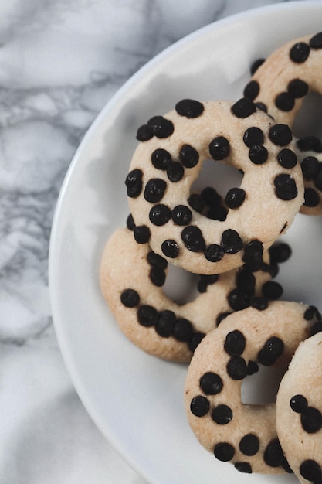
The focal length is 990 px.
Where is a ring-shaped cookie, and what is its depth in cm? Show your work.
Pixel: (161, 311)
Edge pixels: (101, 288), (279, 296)
Apparent span = sqrt((279 - 101)^2 + (296 - 288)^2) = 178 px
True span ≈ 6.0 cm
Distance from the camera = focal length * true span / apparent span = 990 * 6.0 / 178 = 33.4 cm
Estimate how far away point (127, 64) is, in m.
0.352
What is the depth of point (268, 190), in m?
0.310
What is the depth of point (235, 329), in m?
0.319
